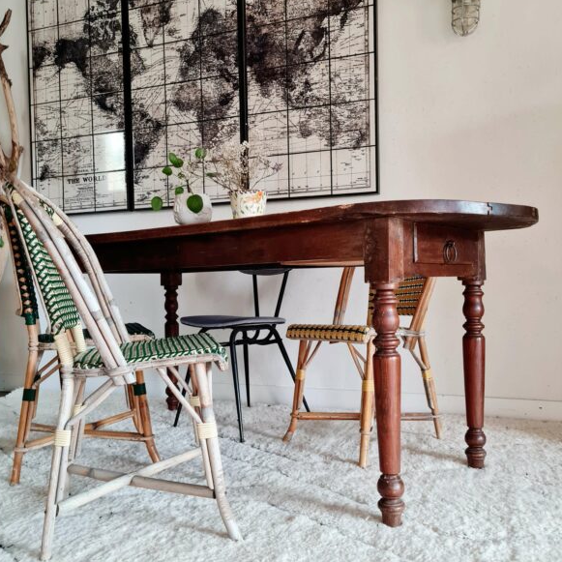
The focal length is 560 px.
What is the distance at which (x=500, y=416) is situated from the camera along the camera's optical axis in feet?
8.58

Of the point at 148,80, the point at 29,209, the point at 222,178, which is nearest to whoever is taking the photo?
the point at 29,209

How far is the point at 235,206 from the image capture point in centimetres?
210

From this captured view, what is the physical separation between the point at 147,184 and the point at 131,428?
1470mm

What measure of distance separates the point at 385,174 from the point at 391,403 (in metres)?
1.63

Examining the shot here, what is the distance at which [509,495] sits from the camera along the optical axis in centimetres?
161

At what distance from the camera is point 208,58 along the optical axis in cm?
311

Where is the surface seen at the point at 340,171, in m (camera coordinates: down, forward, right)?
(-0.56, 2.87, 0.30)

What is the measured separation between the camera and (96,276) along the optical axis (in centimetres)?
163

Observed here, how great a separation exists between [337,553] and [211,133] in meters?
2.39

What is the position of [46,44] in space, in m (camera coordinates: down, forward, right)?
(-1.51, 3.52, -1.49)

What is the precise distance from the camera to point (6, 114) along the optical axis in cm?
362

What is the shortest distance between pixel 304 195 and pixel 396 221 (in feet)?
5.09

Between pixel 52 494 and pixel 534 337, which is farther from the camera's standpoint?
pixel 534 337

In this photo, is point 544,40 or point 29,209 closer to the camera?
point 29,209

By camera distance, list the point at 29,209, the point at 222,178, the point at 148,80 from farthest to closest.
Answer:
1. the point at 148,80
2. the point at 222,178
3. the point at 29,209

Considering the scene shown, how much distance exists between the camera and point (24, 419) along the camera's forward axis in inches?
72.7

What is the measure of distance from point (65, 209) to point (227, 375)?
150 cm

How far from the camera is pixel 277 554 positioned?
1278mm

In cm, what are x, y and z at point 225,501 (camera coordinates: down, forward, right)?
(55, 138, -14)

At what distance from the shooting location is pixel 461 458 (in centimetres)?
196

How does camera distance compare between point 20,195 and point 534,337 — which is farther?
point 534,337

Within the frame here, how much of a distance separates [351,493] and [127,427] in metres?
1.25
